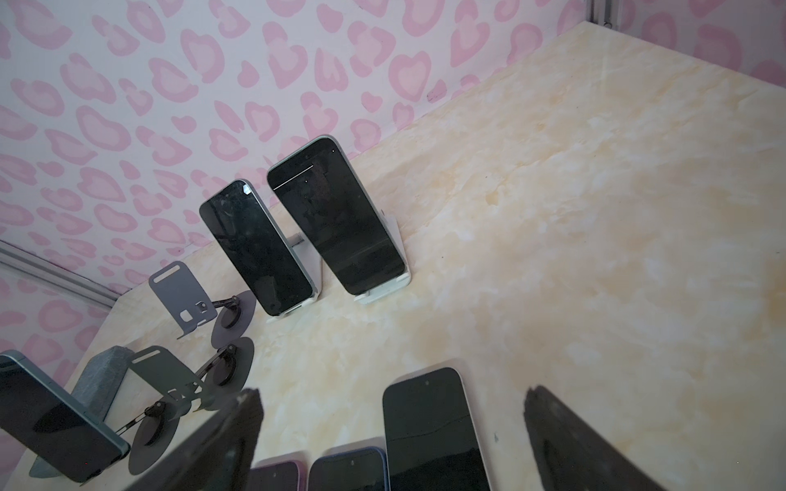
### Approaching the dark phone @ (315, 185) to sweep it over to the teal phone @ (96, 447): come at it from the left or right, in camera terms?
Right.

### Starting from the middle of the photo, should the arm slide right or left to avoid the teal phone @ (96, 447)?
Right.

